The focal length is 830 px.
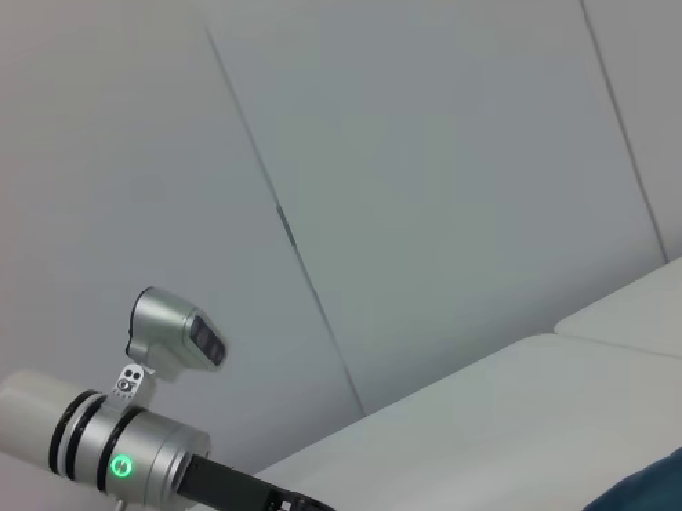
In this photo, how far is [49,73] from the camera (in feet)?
2.73

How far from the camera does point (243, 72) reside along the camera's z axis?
0.88m

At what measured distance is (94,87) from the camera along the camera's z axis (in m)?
0.84

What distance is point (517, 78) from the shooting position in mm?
947

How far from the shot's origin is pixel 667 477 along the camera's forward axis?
514 millimetres

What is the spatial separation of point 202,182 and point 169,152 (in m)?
0.05

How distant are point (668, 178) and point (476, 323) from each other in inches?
11.31

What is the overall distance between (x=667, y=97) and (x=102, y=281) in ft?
2.20

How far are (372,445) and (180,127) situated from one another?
378mm

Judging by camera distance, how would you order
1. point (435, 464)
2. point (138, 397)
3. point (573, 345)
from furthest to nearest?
1. point (573, 345)
2. point (435, 464)
3. point (138, 397)

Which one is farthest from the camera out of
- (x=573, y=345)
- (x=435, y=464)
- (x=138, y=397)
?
(x=573, y=345)

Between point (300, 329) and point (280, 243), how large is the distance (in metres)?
0.10

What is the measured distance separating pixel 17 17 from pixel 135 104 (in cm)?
13.5

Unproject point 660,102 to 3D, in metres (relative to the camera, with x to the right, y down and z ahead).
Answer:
(0.370, -0.177, 0.988)

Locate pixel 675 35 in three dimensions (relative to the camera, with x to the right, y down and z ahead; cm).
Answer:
(38.3, -25.2, 98.0)

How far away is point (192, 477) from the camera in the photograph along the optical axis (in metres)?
0.51

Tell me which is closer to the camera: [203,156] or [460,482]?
[460,482]

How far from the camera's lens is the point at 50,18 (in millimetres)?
827

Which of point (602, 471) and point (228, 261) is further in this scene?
point (228, 261)

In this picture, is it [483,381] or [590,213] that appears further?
[590,213]

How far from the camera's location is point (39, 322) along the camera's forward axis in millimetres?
855

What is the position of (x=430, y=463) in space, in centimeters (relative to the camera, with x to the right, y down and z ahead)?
(7.3, 17.0, 68.4)

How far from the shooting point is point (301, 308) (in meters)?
0.92
